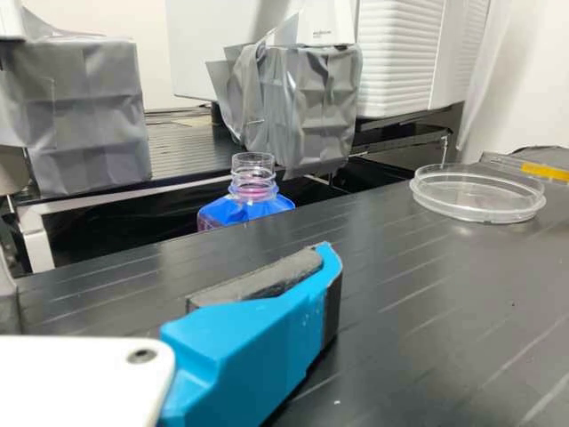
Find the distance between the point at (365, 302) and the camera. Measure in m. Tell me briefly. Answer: Looks like 0.180 m.
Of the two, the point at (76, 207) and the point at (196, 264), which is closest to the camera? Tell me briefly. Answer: Pretty sure it's the point at (196, 264).
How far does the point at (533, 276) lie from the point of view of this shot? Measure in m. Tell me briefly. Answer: Estimated at 0.205 m.
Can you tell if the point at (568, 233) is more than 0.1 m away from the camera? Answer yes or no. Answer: Yes
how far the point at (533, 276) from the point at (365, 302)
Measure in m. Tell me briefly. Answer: 0.097 m
